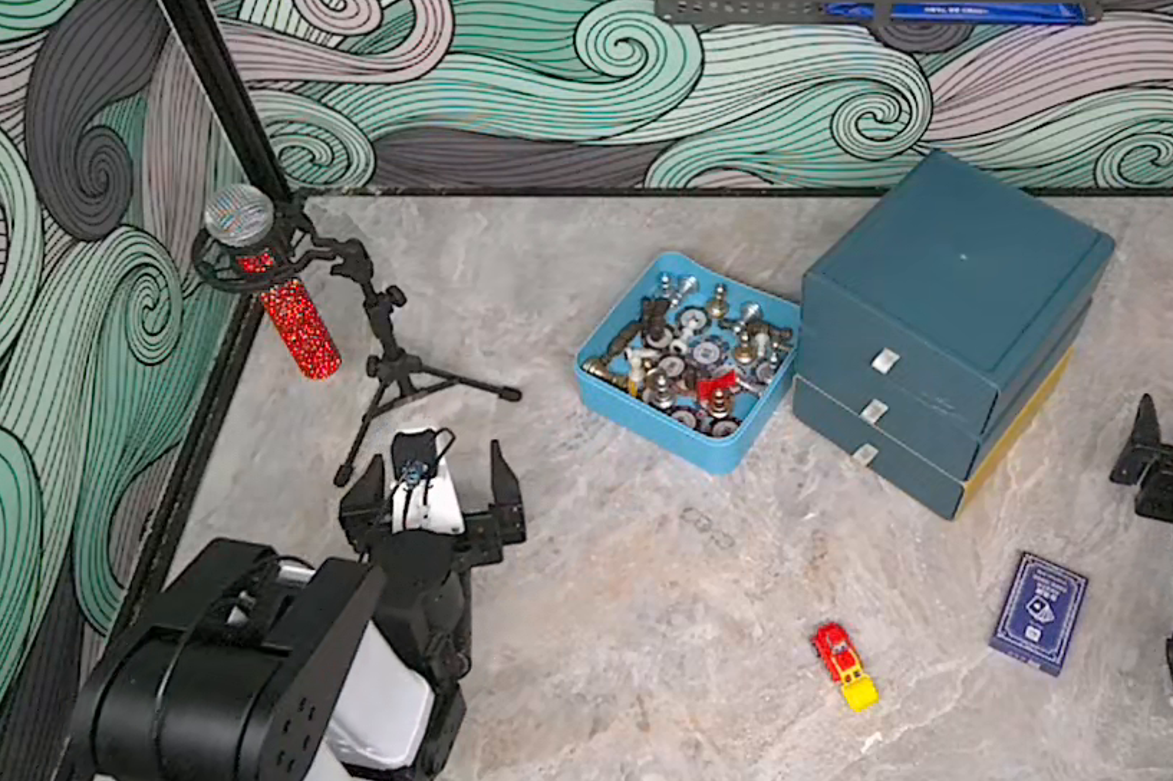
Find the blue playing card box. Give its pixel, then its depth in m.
(1040, 608), 0.890 m
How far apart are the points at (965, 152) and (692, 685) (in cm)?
66.2
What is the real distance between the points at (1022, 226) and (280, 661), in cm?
66.8
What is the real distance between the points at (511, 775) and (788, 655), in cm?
24.3
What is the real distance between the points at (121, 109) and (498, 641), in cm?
60.3
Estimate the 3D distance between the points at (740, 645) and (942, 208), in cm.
41.8
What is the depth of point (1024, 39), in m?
1.12
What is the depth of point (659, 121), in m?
1.20
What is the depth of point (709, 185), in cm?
126.6
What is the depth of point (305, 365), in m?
0.98
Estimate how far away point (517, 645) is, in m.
0.89
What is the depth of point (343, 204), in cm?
123.9
